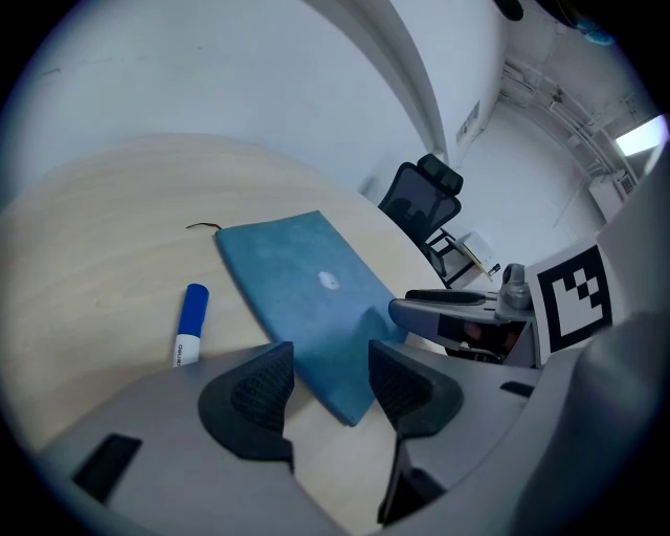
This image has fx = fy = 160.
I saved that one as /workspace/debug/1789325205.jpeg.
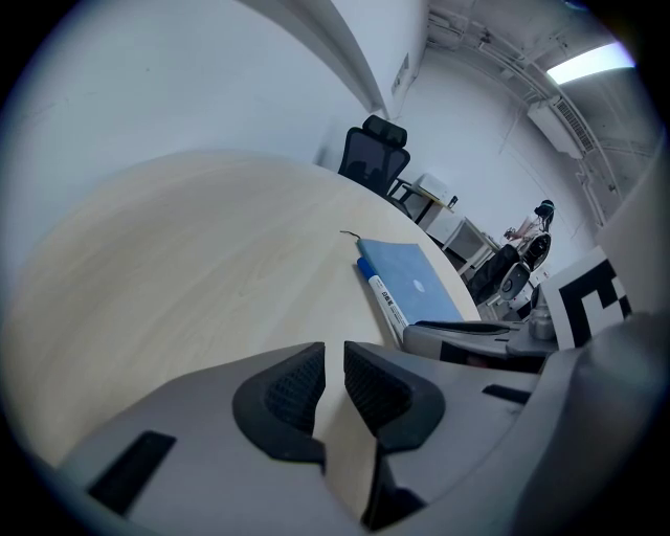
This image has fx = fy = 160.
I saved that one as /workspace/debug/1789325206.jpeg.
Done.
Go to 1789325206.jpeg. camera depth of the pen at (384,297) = 19 cm
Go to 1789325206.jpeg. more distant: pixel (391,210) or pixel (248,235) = pixel (391,210)
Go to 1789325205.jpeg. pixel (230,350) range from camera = 9 cm
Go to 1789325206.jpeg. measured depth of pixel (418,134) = 193 cm
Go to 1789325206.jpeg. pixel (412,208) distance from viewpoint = 253 cm
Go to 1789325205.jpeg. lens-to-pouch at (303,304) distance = 14 cm
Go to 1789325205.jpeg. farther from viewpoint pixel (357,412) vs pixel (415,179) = pixel (415,179)
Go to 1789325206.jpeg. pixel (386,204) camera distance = 55 cm
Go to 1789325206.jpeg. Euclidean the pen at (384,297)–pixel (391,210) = 42 cm
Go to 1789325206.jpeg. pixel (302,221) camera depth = 27 cm
